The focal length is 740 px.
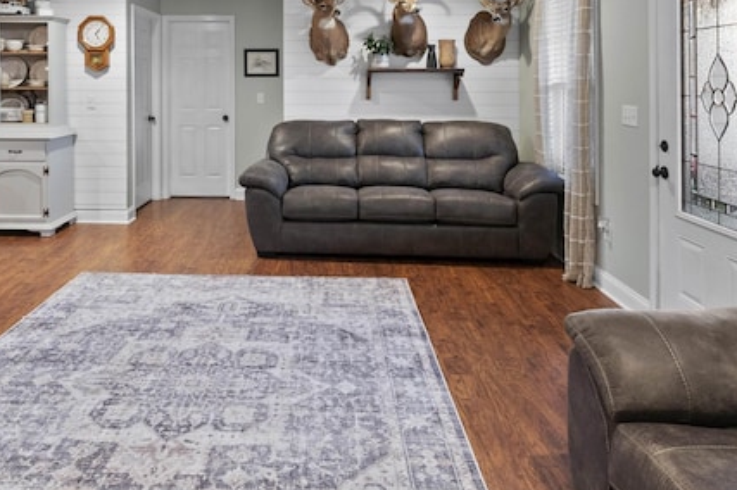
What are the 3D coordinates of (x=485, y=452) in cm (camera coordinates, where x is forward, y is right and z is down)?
(256, 39, 69)

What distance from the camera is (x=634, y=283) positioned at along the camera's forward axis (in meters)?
4.48

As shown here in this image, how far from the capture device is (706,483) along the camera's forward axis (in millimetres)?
1485

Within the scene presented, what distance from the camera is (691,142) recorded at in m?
3.78

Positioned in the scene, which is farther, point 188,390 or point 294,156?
point 294,156

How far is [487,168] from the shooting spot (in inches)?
239

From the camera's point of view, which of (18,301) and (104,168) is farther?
(104,168)

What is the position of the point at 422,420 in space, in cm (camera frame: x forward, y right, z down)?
(276, 19, 63)

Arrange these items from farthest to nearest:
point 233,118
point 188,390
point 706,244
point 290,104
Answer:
point 233,118, point 290,104, point 706,244, point 188,390

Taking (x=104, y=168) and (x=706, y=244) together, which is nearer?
(x=706, y=244)

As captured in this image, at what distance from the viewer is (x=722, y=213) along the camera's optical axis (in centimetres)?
354

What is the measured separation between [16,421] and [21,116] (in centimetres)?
470

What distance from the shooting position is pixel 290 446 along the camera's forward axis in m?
2.52

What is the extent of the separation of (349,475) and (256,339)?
142cm

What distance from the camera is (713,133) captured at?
3562mm

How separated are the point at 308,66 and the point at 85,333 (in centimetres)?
370

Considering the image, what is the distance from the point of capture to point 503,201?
18.0ft

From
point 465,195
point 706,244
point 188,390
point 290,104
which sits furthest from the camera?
point 290,104

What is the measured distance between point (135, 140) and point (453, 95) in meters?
3.19

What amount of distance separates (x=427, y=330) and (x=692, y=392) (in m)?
2.16

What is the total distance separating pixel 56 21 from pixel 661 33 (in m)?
5.03

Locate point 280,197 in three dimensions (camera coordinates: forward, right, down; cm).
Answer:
(549, -66, -35)

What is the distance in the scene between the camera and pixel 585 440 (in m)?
1.94
